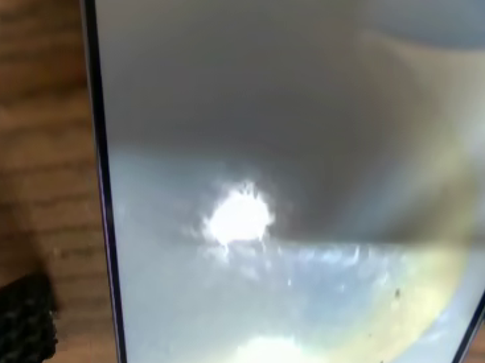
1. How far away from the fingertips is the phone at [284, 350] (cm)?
1.3
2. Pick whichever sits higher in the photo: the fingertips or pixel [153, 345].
the fingertips
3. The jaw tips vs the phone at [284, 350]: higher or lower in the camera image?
higher
